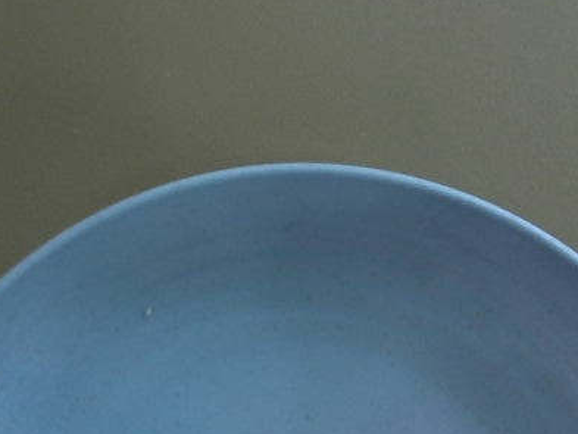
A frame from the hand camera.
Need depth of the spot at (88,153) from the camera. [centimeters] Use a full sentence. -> From where the picture was taken, the spot at (88,153) is about 21 centimeters away.
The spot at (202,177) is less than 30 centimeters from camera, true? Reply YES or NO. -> YES.
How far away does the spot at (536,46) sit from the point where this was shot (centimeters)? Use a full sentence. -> The depth of the spot at (536,46) is 21 centimeters.
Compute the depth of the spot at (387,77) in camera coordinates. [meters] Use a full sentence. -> The distance between the lens and the spot at (387,77) is 0.21 meters.
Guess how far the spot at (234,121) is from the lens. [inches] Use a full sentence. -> The spot at (234,121) appears at a camera distance of 8 inches.
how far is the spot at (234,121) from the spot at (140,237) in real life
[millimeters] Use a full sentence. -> Measured point to point, the spot at (140,237) and the spot at (234,121) are 51 millimeters apart.
